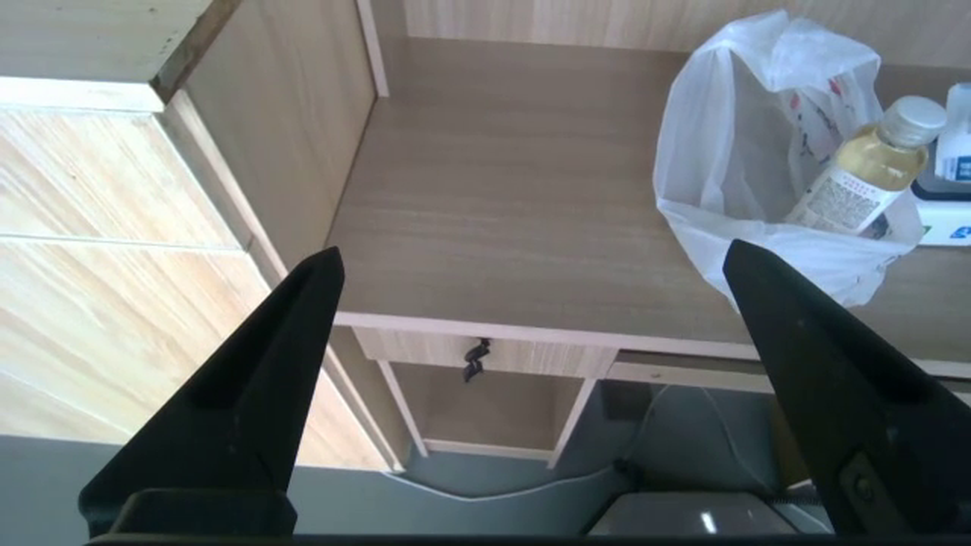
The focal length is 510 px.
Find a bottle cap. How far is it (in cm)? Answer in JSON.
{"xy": [915, 119], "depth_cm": 38.1}
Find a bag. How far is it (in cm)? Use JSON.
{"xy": [774, 97], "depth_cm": 57.0}
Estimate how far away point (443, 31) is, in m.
0.719
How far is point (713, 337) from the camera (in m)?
0.468
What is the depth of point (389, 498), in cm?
104.8
